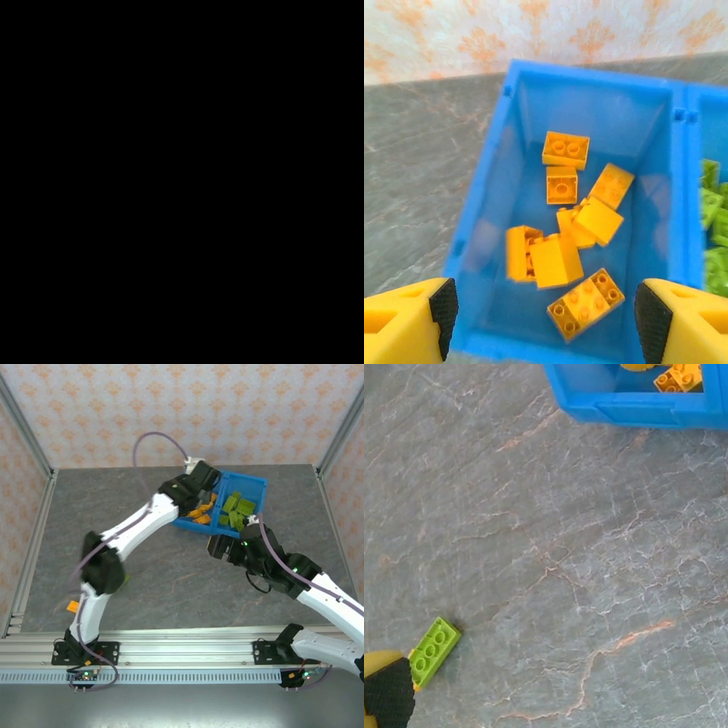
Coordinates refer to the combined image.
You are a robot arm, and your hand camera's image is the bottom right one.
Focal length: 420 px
Query: I'd like to know how much farther the surface at [395, 622] is than the surface at [549, 430] from where the camera is. Round it. Say it as you would aloud.
Result: nine centimetres
Query: The surface at [422, 500] vs the green lego located at [433, 645], which is nearer the lens?
Result: the green lego located at [433, 645]
Query: Please determine whether the surface at [455, 629] is closer to the camera than the surface at [653, 524].
Result: no
Query: What's the distance to the surface at [460, 607] from the camera position? Round it. Say it as you would aloud.
Result: forty-seven centimetres
Query: Please report the distance between the lens and the surface at [538, 561]. Round it. Say it as you would aloud.
Result: forty-one centimetres
Query: Work out how far the green lego located at [433, 645] is from the surface at [422, 500]. Round it. Say it as you would aloud.
Result: twenty centimetres
